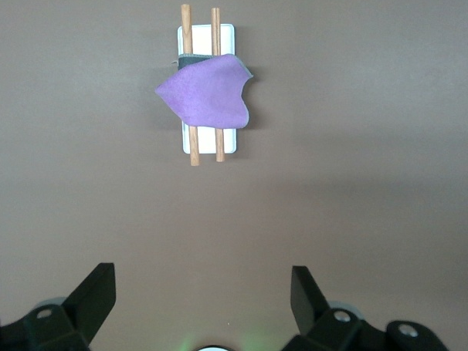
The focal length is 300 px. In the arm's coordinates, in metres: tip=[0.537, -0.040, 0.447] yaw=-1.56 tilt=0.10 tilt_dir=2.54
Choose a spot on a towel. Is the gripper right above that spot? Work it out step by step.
Towel: pixel (205, 97)
Where the gripper would land: (231, 161)
Error right in the picture: about -0.034 m
Error up in the picture: about 0.119 m
Picture right, in the arm's axes = (cos(yaw), sin(yaw)) = (cos(-1.56), sin(-1.56)) = (0.011, -1.000)
Picture up, in the arm's axes = (-sin(yaw), cos(yaw)) = (1.000, 0.011)
Move = error right * picture right + error up * picture up = -0.034 * (0.011, -1.000) + 0.119 * (1.000, 0.011) = (0.119, 0.035) m
New position = tip + move = (0.537, -0.040) + (0.119, 0.035) = (0.656, -0.005) m
Length of the move = sqrt(0.119^2 + 0.035^2) = 0.124 m
Lined up (within 0.02 m)? 0.124 >= 0.02, so no
